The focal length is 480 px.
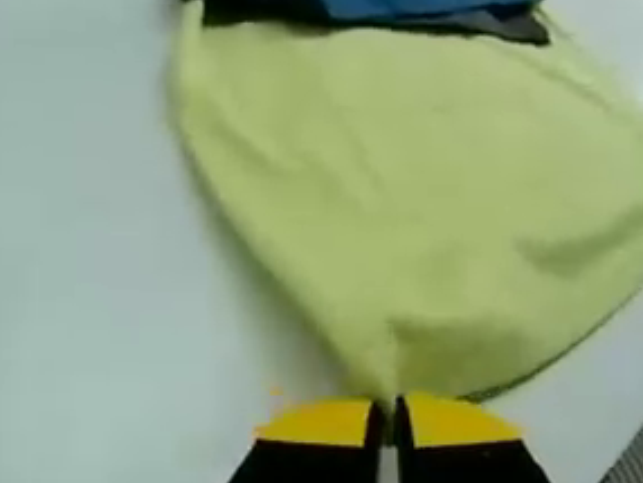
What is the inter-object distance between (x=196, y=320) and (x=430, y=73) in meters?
0.194

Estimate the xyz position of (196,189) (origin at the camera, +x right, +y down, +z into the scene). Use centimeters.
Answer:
(-4.7, -1.8, 17.5)

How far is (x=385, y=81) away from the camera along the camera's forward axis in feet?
0.788

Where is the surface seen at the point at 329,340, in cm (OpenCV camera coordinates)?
(0.2, 3.1, 14.6)

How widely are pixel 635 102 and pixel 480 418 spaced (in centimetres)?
35.7

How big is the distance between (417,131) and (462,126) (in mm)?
30

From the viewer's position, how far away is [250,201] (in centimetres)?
17.5

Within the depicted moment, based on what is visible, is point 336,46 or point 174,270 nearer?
point 174,270

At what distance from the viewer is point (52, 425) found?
11.6 centimetres

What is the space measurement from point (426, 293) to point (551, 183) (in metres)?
0.115

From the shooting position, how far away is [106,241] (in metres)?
0.154

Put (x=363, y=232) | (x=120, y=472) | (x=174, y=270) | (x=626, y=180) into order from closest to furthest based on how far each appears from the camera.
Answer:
(x=120, y=472)
(x=174, y=270)
(x=363, y=232)
(x=626, y=180)

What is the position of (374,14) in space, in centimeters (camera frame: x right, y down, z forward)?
(2.9, -13.8, 26.7)

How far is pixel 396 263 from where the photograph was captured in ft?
0.548

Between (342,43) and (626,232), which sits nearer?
(626,232)

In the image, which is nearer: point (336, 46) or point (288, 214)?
point (288, 214)

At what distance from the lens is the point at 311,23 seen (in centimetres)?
25.4

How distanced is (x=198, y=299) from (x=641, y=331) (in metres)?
0.192

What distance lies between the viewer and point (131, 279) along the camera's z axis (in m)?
0.149

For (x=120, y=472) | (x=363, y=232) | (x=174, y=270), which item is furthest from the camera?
(x=363, y=232)

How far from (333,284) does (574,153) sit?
7.14 inches

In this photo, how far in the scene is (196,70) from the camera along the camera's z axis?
8.05 inches

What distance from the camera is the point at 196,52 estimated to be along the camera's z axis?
212mm
